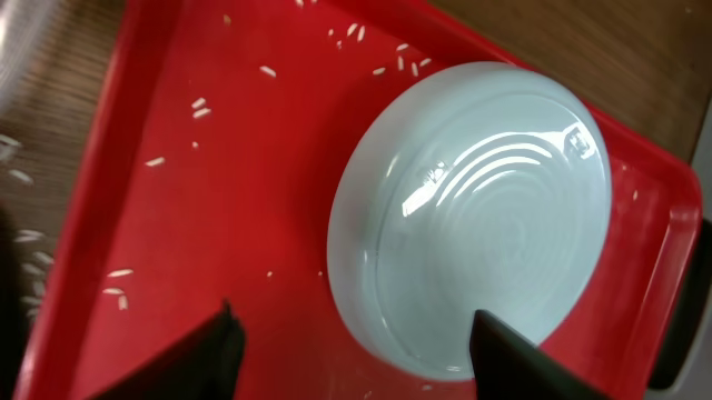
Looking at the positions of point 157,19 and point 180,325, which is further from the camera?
point 180,325

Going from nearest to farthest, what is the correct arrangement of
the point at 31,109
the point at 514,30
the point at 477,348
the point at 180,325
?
the point at 477,348, the point at 31,109, the point at 180,325, the point at 514,30

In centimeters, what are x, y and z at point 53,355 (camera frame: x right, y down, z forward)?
(-11.1, 5.7, 13.1)

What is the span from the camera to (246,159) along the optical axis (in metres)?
0.157

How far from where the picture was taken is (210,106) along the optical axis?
0.149m

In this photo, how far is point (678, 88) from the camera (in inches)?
11.10

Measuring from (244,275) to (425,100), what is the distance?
11.3cm

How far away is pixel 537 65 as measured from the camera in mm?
219

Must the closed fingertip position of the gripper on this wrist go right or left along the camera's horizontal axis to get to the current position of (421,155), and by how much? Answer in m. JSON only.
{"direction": "right", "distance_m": 0.029}

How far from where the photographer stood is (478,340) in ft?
0.287

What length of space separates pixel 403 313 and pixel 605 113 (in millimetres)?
207

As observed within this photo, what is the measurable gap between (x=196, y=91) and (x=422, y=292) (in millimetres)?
133

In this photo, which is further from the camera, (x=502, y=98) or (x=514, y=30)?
(x=514, y=30)

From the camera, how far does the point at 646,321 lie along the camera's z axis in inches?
11.64

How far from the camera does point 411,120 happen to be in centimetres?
15.5

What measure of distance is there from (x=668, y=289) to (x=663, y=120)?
136mm

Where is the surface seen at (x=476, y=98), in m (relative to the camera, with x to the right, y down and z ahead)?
(0.053, -0.046, 0.160)

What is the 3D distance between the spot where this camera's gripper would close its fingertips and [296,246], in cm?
8.3

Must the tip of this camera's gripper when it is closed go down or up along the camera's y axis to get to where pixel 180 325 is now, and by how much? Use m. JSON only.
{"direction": "down", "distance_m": 0.020}

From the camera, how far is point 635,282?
29.3 cm

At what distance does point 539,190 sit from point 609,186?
6.1 cm

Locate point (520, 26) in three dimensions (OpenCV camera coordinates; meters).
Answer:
(0.096, -0.103, 0.210)

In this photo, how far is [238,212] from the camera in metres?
0.159

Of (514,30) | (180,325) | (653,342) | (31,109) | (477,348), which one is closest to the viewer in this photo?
(477,348)

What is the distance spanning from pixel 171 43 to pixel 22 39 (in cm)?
4.5

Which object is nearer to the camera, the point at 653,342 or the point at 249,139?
the point at 249,139

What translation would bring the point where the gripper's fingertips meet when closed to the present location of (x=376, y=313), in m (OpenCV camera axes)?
(0.010, 0.019, 0.072)
